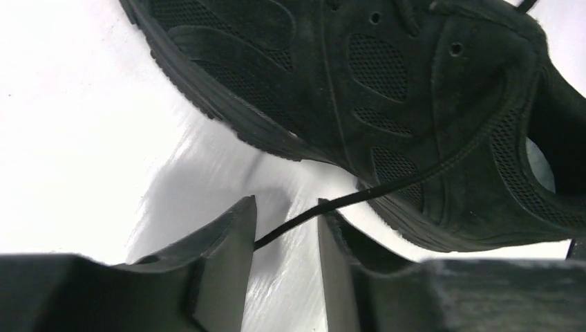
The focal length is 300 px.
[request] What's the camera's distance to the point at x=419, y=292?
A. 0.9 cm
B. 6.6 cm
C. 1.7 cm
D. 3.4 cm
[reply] D
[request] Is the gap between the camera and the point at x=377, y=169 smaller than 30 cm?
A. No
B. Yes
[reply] B
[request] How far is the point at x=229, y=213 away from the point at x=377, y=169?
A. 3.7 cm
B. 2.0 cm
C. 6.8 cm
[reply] C
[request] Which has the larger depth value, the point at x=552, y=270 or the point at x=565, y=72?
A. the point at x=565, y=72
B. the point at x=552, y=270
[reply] A
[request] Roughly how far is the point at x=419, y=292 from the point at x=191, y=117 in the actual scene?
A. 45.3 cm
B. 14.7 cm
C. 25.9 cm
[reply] B
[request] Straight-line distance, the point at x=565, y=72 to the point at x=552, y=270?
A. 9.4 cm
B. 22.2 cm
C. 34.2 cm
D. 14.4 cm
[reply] C
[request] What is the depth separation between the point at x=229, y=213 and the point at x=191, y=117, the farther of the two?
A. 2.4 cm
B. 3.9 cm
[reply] B
